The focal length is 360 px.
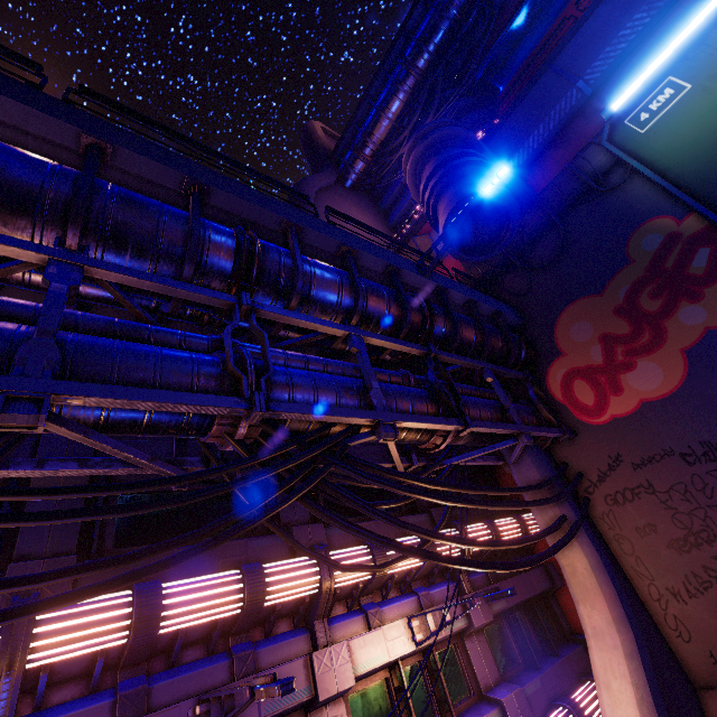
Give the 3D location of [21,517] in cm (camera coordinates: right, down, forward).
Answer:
(-319, 150, 340)

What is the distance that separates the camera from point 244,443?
5656 millimetres

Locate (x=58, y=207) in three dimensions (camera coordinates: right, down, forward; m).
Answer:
(-4.23, -2.12, 5.05)

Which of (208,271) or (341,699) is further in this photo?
(341,699)

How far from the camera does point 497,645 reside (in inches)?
427

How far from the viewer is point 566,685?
1049 cm

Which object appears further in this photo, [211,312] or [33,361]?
[211,312]

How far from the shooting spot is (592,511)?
11.0 meters

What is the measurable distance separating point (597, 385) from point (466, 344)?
15.3 ft

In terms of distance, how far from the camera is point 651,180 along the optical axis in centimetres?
1077

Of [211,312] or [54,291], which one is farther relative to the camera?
[211,312]

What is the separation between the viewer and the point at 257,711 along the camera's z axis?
6355 mm

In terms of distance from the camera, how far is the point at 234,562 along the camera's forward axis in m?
7.59

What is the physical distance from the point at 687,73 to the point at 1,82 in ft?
52.8

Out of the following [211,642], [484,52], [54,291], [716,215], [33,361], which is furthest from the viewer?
[484,52]

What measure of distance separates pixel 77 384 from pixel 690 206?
558 inches

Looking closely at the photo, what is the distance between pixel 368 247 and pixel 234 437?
19.5ft

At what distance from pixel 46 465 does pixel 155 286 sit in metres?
2.93

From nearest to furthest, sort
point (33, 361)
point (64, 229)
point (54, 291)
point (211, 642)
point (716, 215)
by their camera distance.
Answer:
point (33, 361) < point (54, 291) < point (64, 229) < point (211, 642) < point (716, 215)

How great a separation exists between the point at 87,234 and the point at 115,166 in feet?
5.45

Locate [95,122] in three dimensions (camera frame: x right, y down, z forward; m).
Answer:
(-4.33, -3.88, 5.90)

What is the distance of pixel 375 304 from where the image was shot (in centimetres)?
853

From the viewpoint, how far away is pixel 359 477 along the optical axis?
247 inches
